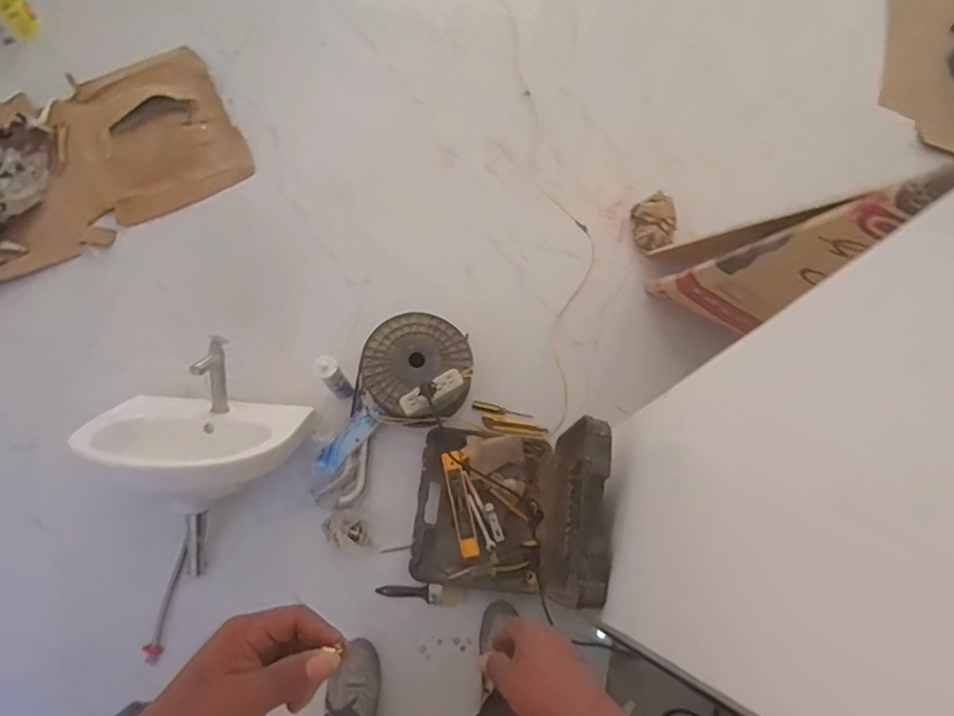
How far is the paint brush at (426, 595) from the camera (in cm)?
118.9
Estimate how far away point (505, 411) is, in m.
1.316
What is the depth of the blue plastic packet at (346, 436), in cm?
125.8
